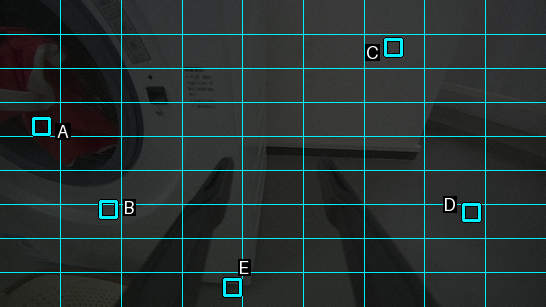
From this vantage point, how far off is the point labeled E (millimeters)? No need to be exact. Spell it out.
Five hundred fourteen millimetres
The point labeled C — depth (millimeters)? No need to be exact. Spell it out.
Seven hundred thirty-two millimetres
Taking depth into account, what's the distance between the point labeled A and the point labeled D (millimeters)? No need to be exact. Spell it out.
One thousand one hundred seventy-one millimetres
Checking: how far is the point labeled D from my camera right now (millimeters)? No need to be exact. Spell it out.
Six hundred ninety-six millimetres
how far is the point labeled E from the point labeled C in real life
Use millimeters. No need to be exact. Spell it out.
Nine hundred fourteen millimetres
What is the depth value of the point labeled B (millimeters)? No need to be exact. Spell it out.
Three hundred ninety-seven millimetres
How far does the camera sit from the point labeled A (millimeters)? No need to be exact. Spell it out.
Three hundred thirty-six millimetres
